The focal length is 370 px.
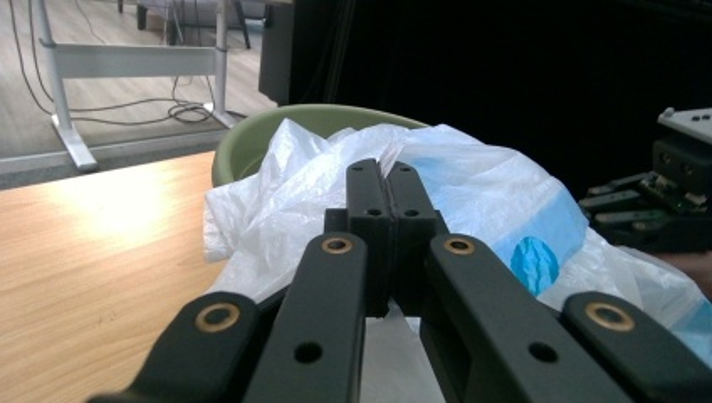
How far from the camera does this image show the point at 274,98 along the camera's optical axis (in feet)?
6.850

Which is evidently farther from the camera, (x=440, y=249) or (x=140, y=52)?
(x=140, y=52)

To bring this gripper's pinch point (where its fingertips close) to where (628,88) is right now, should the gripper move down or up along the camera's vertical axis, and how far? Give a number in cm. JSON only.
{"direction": "up", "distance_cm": 27.0}

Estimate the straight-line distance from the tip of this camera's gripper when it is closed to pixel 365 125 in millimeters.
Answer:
223

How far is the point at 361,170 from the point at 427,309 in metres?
0.050

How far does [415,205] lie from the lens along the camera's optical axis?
0.300 ft

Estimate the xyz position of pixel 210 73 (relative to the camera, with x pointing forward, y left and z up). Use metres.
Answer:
(1.936, 0.774, 0.686)

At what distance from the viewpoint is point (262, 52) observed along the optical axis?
6.863ft

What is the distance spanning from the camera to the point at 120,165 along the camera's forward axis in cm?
153.4

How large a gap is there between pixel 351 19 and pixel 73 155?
4.113 ft

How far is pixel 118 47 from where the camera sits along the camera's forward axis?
1.586 meters

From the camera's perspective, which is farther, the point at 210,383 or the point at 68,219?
the point at 68,219

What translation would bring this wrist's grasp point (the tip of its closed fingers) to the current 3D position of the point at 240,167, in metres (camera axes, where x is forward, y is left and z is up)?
(0.128, 0.079, 0.018)

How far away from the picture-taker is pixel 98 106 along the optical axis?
6.241 ft

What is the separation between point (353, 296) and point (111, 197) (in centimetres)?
48.8

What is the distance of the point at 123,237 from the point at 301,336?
0.421 metres

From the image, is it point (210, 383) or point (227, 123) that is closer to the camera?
point (210, 383)

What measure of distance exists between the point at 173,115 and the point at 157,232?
1.856 meters

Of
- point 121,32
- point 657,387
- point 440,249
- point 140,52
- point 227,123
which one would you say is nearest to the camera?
point 657,387

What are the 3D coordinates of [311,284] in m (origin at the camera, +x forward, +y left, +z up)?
(0.065, 0.008, -0.015)

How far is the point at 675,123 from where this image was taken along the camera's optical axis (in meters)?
0.244

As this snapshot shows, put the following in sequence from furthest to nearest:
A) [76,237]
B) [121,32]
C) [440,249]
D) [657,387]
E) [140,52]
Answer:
[121,32]
[140,52]
[76,237]
[440,249]
[657,387]

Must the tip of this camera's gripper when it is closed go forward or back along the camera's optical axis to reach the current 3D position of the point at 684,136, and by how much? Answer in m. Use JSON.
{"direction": "forward", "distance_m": 0.140}

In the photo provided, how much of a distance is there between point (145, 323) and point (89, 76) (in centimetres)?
170.5

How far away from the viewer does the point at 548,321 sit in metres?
0.056

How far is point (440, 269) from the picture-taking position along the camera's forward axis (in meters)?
0.071

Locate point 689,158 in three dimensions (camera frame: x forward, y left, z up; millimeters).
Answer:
(235, -216, 28)
